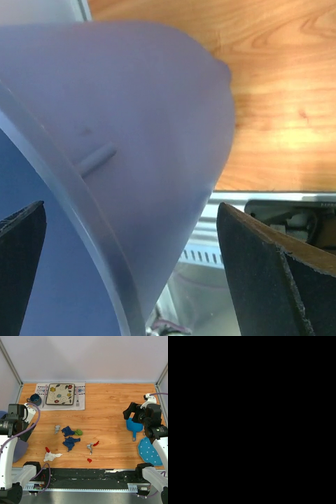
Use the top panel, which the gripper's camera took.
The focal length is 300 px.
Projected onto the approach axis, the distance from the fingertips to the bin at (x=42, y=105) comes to 0.009 m.
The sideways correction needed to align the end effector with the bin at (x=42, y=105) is 0.032 m left.
